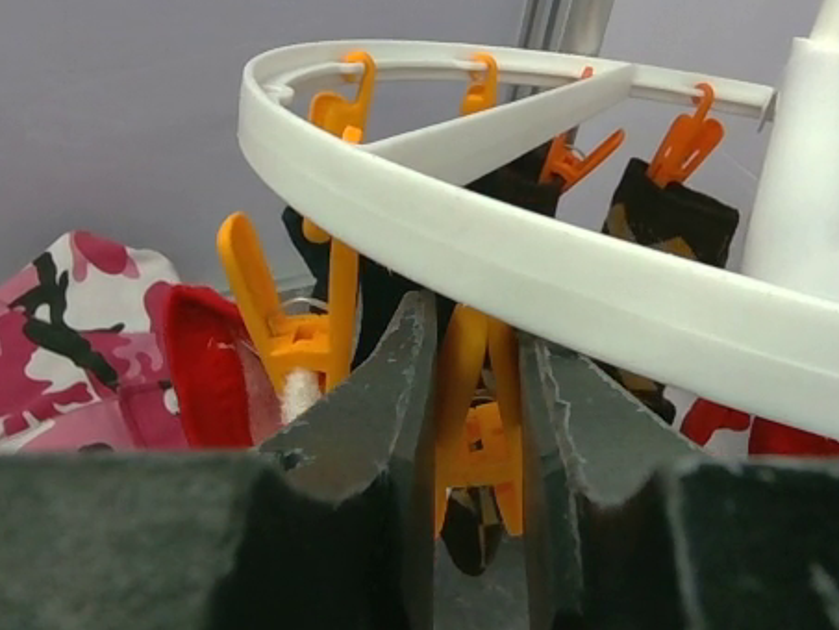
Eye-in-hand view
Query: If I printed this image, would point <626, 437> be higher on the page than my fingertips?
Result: No.
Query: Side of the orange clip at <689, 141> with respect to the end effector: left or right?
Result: I'm going with right.
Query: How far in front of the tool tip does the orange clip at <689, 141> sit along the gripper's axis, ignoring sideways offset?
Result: Approximately 194 mm.
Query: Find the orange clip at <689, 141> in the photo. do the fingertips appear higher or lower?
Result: The fingertips are lower in the photo.
